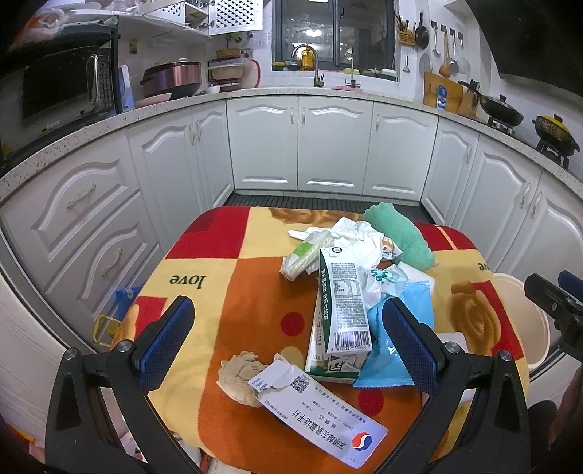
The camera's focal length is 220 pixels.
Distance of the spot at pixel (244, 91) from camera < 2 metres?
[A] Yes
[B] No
A
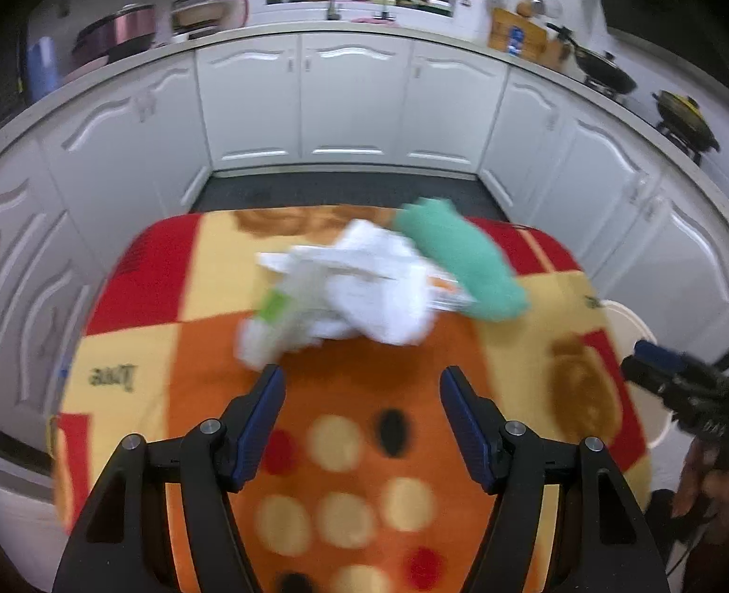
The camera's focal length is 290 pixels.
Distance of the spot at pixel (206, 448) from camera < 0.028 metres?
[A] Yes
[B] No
B
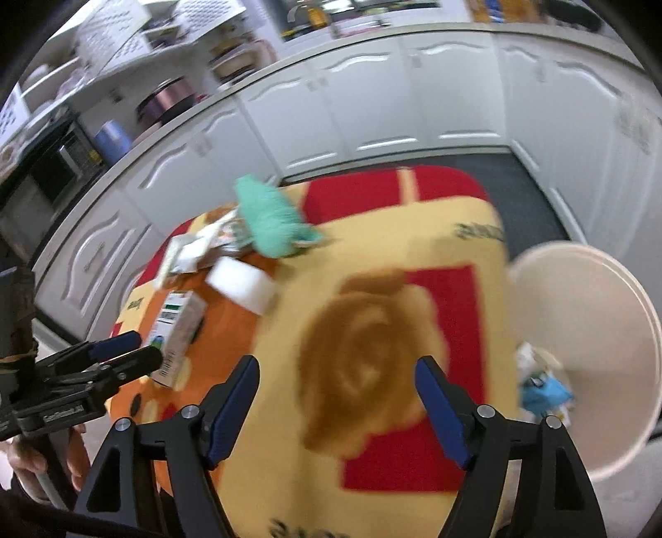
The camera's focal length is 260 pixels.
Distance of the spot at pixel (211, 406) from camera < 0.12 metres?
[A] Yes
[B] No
A
